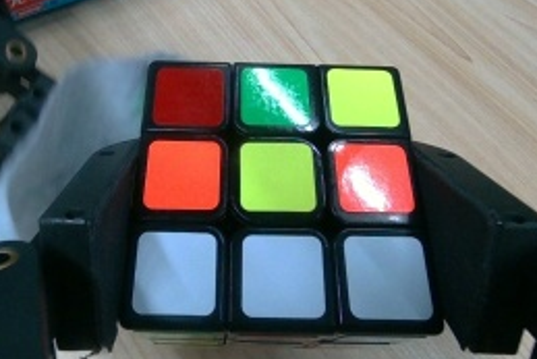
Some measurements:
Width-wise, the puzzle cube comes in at 1.9 inches.
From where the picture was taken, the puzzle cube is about 3.0 inches away.
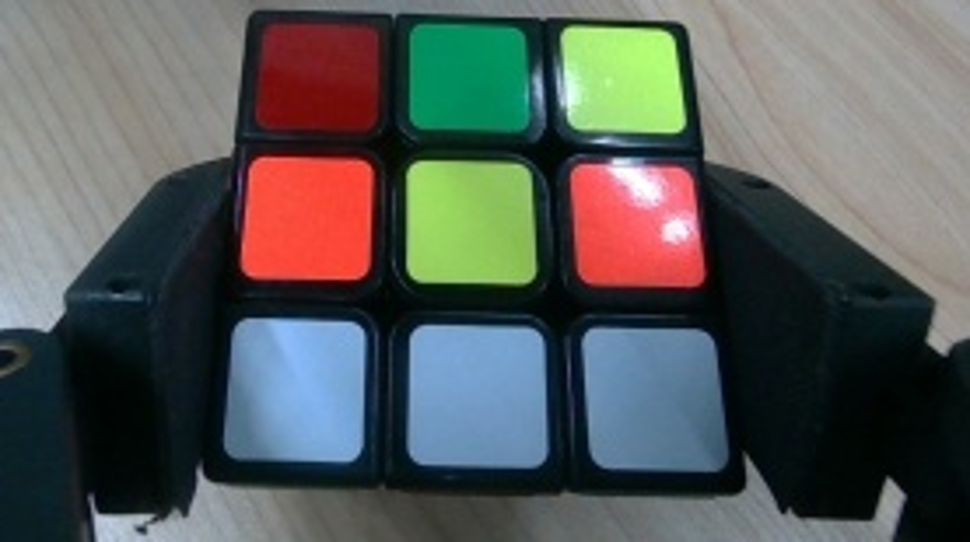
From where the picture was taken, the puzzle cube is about 3.0 inches away.
